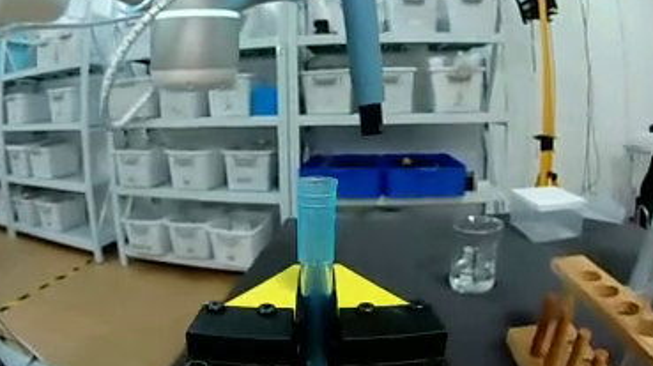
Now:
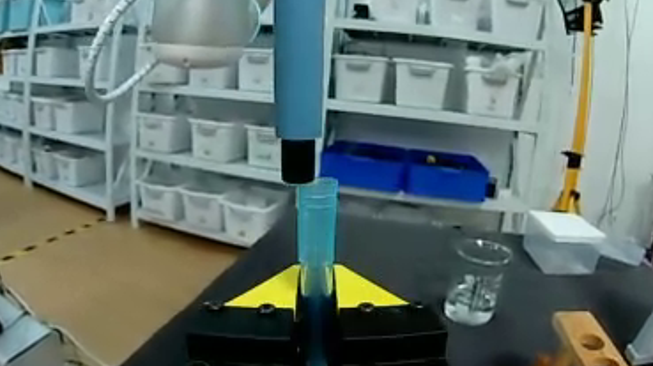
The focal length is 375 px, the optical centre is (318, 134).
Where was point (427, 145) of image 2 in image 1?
[400, 149]
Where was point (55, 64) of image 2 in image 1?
[26, 110]
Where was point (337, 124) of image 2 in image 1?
[310, 139]
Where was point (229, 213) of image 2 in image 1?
[216, 239]
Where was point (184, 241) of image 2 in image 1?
[174, 273]
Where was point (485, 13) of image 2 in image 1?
[442, 14]
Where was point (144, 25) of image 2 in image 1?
[113, 63]
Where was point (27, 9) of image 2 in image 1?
out of view
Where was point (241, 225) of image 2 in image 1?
[229, 250]
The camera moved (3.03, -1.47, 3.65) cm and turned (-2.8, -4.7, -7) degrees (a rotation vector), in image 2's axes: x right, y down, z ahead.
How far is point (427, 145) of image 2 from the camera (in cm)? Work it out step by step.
Match in image 1: (400, 149)
Lens distortion: small
Without the rotation = (400, 149) rotated by (2.8, 4.7, 7) degrees = (431, 143)
Parallax in x = 431 - 427 = 4 px, too small to triangulate
Depth by eye ≈ 232.7 cm
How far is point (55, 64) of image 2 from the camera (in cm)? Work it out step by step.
Match in image 1: (26, 110)
Lens distortion: too large to triangulate
Depth by eye ≈ 238.2 cm
